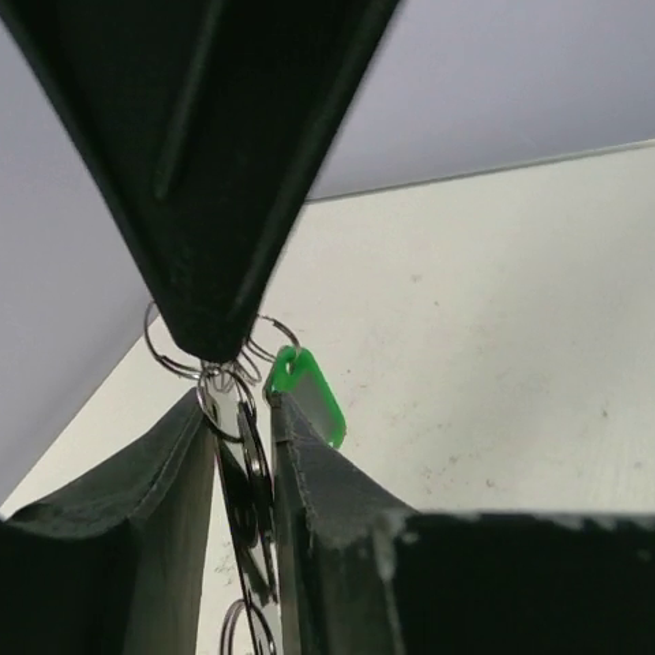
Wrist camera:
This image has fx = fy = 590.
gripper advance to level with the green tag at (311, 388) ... 3.4 centimetres
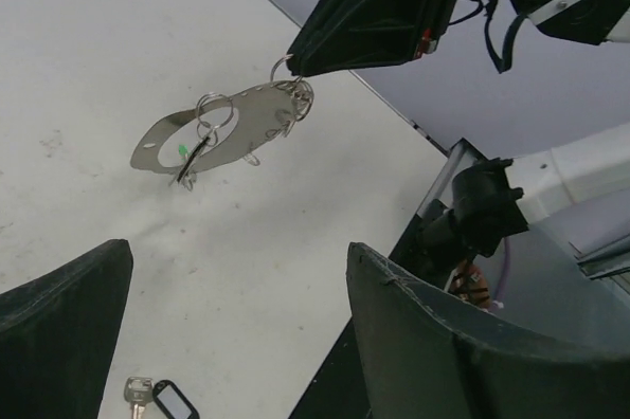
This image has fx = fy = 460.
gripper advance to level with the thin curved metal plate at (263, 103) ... 14.5 centimetres
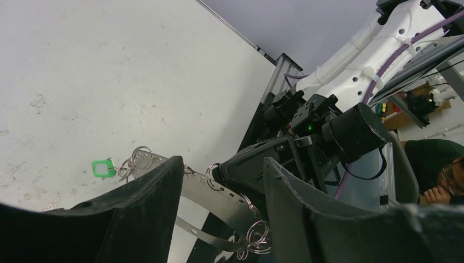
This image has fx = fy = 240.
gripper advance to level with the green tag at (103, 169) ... 12.0 centimetres
